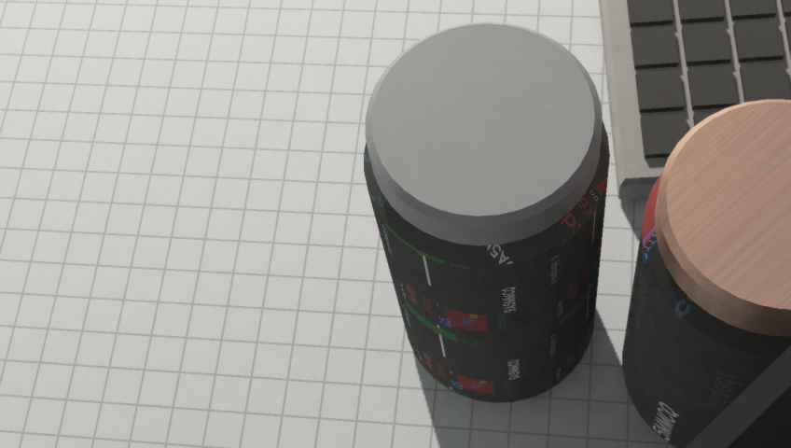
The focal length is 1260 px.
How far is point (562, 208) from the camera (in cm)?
31.8
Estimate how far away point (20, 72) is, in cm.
51.7
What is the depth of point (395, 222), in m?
0.33
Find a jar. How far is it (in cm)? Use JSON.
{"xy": [491, 205], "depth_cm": 31.2}
